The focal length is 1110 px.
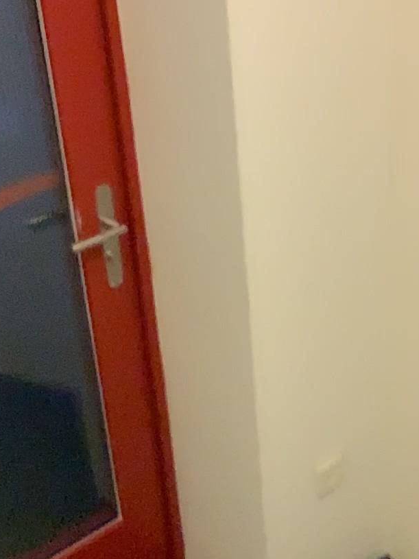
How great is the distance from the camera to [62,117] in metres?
2.10

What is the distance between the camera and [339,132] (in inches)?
81.9

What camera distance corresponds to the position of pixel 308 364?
7.45ft

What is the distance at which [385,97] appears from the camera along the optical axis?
2124mm

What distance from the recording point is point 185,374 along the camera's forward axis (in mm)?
2392

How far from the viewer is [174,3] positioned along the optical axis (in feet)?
6.31

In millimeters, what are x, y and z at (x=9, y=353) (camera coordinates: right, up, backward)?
(-639, -239, -3548)

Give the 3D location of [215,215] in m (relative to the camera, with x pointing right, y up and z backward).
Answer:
(0.01, 0.12, -2.04)

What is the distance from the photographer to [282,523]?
241cm

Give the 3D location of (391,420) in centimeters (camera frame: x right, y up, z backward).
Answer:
(42, -32, -252)

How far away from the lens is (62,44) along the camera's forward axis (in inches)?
81.2

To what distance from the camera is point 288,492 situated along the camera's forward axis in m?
2.38
